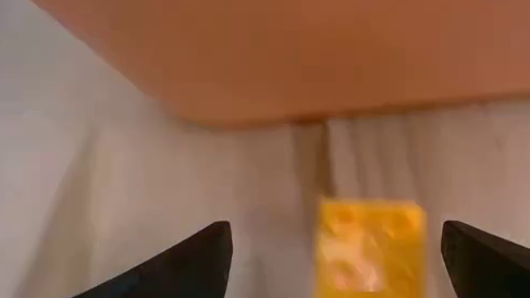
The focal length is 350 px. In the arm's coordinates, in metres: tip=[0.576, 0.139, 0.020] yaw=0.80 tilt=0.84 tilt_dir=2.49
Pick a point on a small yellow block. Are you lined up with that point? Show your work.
Small yellow block: at (372, 255)
Going straight down, the gripper lands at: (342, 234)
Offset right in the picture: about 0.008 m
Offset up in the picture: about -0.007 m
Picture right, in the arm's axes = (cos(yaw), sin(yaw)) = (cos(0.80), sin(0.80)) = (0.697, 0.717)
Picture up, in the arm's axes = (-sin(yaw), cos(yaw)) = (-0.717, 0.697)
Move = offset right * picture right + offset up * picture up = 0.008 * (0.697, 0.717) + (-0.007) * (-0.717, 0.697) = (0.011, 0.001) m
Goal = tip + move = (0.576, 0.139) + (0.011, 0.001) = (0.587, 0.140) m
Distance to move = sqrt(0.011^2 + 0.001^2) = 0.011 m
Lined up (within 0.02 m)? 0.011 < 0.02, so yes
